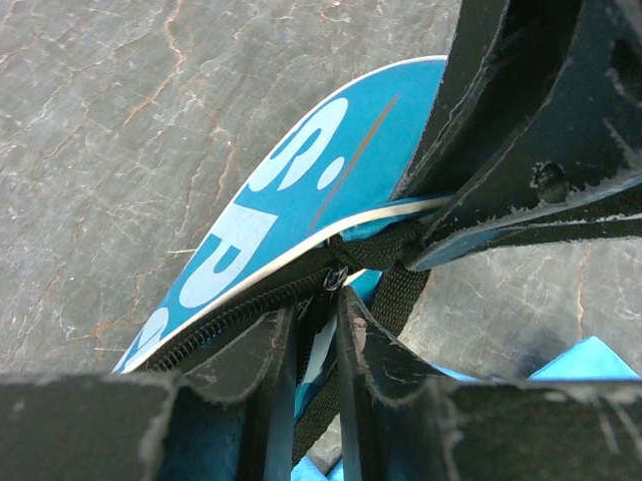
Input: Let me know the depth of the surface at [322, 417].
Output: It's about 15.0 cm away.
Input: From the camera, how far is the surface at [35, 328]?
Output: The depth is 32.6 cm.
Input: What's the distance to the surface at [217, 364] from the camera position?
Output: I'd say 8.3 cm.
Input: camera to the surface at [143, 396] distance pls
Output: Estimated at 3.3 cm.
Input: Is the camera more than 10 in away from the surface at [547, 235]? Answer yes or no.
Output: no
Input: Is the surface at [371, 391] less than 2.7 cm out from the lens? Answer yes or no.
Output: no
